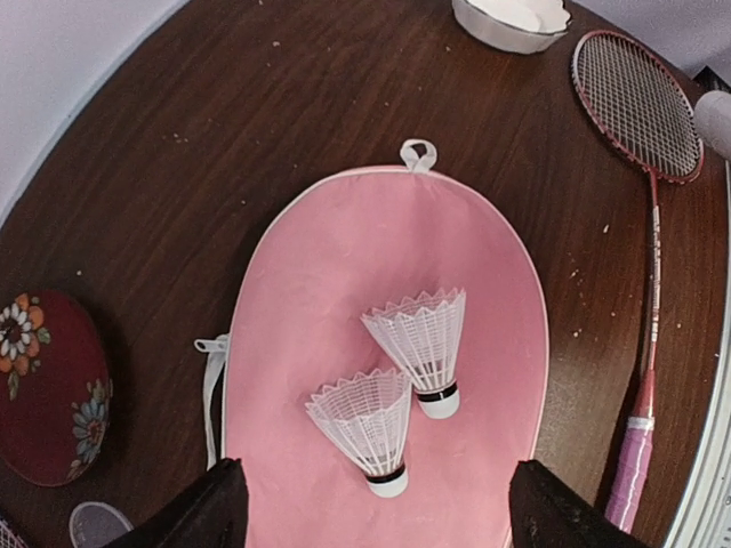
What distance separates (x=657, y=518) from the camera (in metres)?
0.23

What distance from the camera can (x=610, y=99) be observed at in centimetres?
34.2

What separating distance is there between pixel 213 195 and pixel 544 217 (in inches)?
10.53

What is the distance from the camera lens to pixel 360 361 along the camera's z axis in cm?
24.8

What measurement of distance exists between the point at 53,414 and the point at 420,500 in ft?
0.94

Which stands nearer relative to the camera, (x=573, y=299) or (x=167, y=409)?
(x=167, y=409)

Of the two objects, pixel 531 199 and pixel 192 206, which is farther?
pixel 531 199

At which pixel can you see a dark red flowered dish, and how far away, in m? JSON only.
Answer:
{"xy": [46, 387], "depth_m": 0.221}

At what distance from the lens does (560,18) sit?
0.32 metres

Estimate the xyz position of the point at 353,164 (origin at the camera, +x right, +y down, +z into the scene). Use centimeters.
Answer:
(-1.7, -9.5, 29.2)

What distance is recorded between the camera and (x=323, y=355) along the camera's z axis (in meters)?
0.24

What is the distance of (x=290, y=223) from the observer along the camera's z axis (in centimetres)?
24.8

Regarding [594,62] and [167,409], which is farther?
[594,62]

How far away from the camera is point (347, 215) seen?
0.26m

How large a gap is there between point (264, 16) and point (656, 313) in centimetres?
48.4

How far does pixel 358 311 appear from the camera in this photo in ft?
0.84

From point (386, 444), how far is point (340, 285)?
0.348 feet

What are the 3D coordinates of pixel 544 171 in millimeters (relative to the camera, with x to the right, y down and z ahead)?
(148, -100, 306)
